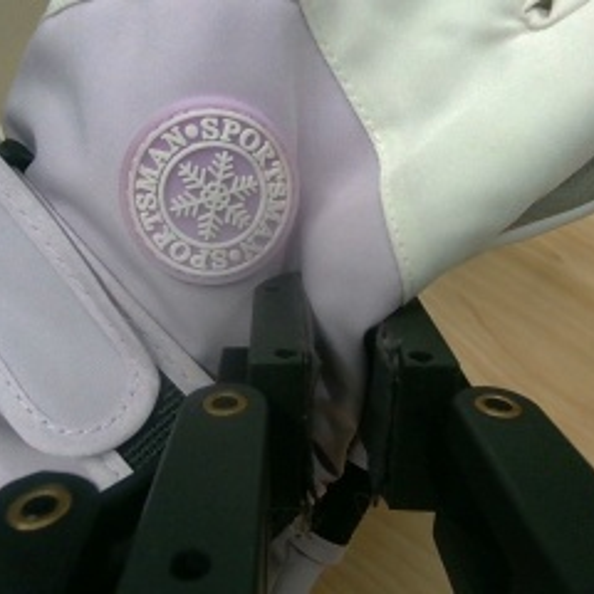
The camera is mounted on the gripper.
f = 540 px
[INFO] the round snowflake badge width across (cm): 2.5
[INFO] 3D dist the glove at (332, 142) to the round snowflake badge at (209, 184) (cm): 2.0
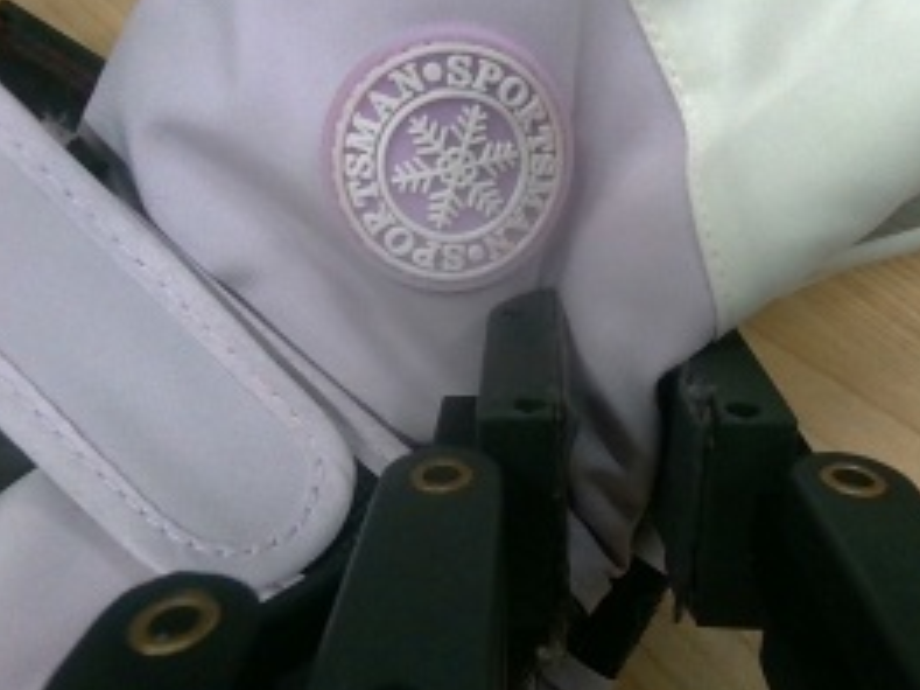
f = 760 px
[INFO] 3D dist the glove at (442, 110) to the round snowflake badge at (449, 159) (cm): 0.5
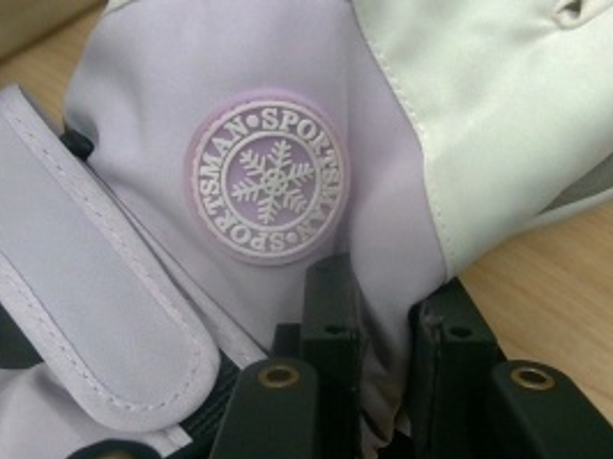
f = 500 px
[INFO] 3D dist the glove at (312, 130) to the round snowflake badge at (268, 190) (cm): 1.1
